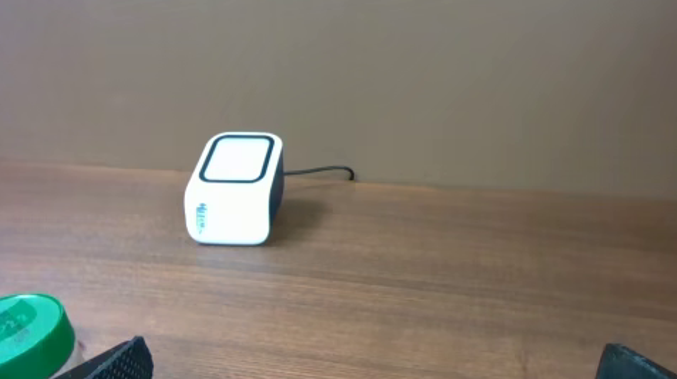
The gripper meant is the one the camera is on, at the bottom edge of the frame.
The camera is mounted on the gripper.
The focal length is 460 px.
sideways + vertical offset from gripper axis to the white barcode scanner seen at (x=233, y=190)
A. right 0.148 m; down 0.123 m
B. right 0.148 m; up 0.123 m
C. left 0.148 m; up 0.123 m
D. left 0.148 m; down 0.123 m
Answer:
D. left 0.148 m; down 0.123 m
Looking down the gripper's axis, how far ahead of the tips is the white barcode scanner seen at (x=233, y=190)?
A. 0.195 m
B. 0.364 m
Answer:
B. 0.364 m
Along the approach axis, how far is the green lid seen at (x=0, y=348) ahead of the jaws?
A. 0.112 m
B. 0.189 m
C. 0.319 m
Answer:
A. 0.112 m
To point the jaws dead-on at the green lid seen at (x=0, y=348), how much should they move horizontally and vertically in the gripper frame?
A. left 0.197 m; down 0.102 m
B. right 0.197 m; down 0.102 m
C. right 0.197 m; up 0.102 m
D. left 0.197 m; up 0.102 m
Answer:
A. left 0.197 m; down 0.102 m
